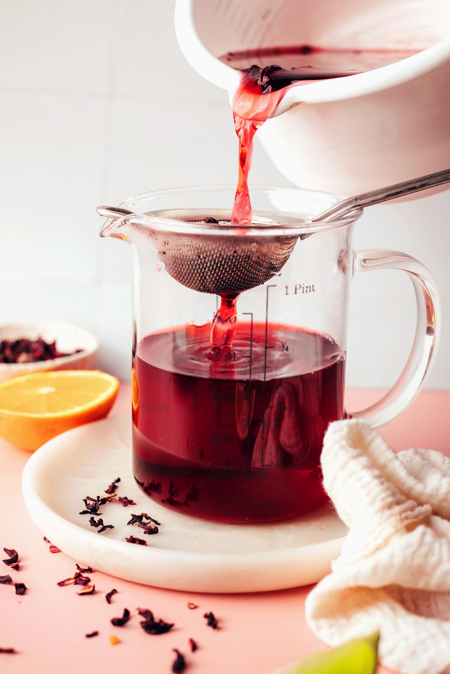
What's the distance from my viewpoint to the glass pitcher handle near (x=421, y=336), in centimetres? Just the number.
48

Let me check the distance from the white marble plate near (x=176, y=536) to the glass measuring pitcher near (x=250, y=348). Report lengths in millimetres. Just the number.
88

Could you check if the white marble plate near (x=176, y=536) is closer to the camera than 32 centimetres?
No.

